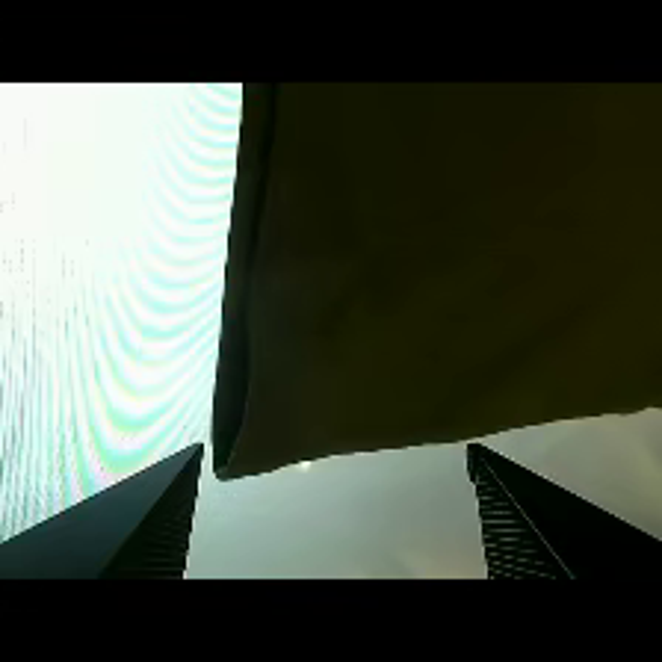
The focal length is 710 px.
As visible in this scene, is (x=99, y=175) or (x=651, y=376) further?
(x=651, y=376)

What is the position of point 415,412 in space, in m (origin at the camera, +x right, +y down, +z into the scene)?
(0.035, 0.023, 0.236)

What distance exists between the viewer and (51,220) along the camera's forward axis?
0.532 ft

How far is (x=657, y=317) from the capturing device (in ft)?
0.949

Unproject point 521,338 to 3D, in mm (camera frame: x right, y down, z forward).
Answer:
(76, -2, 253)

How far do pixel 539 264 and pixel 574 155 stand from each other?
1.47 inches

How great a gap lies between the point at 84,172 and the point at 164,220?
23mm

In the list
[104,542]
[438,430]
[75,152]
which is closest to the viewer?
[104,542]

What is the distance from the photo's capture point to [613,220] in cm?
25.5

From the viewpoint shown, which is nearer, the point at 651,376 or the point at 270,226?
the point at 270,226

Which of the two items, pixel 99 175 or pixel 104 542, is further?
pixel 99 175

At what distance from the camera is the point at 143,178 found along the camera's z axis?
16.9 cm

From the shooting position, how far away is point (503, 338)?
0.816 ft

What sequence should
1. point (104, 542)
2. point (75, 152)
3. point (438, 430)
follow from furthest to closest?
point (438, 430) > point (75, 152) > point (104, 542)

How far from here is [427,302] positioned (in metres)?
0.224

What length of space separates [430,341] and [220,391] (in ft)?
0.248

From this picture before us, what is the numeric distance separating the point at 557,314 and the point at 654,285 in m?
0.053

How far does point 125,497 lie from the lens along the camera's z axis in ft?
0.306

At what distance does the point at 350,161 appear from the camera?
18.9 centimetres

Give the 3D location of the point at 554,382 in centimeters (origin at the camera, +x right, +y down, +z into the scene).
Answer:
(9.3, 1.5, 27.0)

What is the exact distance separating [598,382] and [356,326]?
0.427ft

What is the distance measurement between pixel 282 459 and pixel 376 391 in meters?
0.038

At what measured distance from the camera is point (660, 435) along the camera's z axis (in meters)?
0.342
